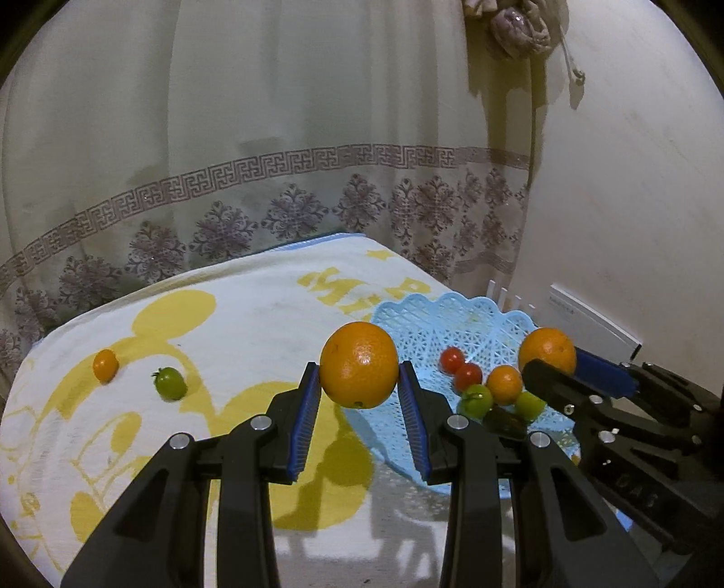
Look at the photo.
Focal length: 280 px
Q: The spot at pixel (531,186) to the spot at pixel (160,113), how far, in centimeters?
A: 106.4 centimeters.
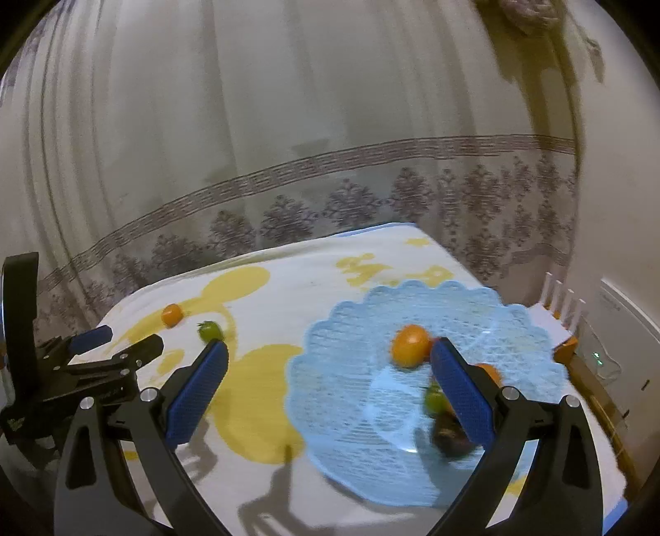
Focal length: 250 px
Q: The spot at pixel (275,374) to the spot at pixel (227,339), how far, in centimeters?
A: 11.5 centimeters.
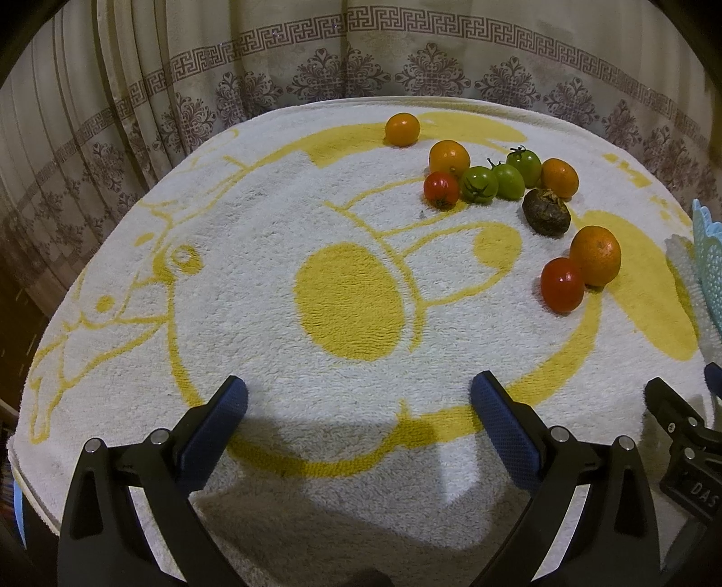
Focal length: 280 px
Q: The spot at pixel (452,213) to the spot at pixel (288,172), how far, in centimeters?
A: 14.3 centimeters.
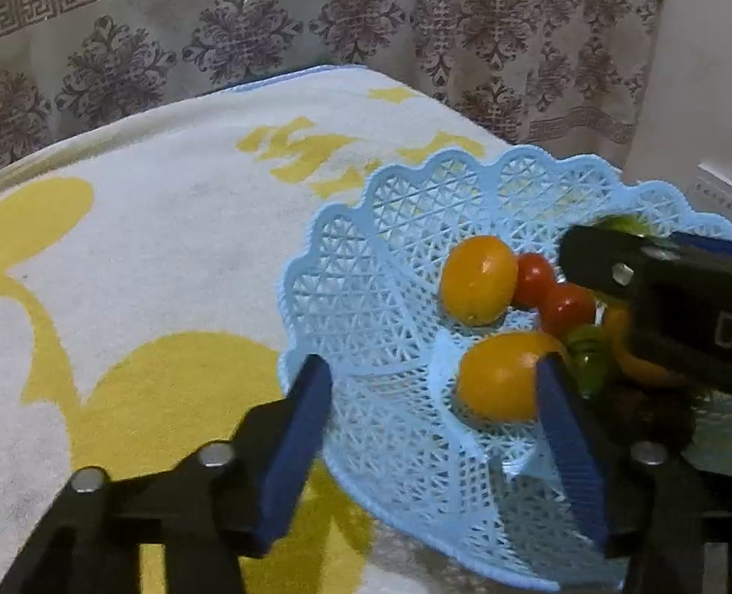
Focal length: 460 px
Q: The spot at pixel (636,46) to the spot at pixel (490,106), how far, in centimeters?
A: 42.3 centimeters.
